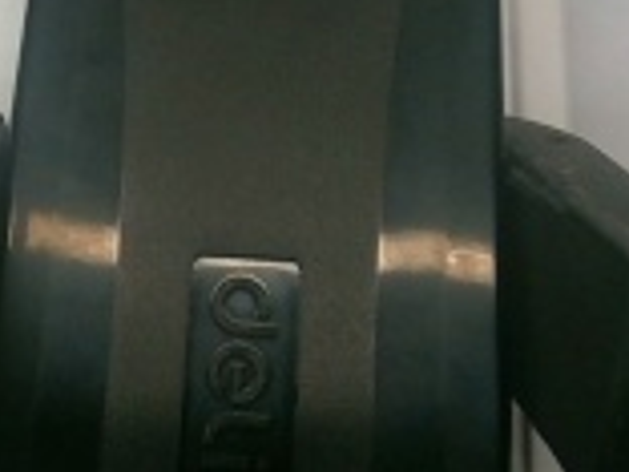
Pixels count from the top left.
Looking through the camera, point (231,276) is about 82 millimetres away.
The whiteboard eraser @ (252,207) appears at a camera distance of 84 millimetres.
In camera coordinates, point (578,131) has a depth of 132 millimetres.
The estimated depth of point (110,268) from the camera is 82 millimetres.
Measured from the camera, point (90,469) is 77 millimetres away.
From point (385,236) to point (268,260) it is 11 millimetres.
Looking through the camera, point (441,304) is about 84 millimetres away.
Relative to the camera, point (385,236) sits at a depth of 85 millimetres.
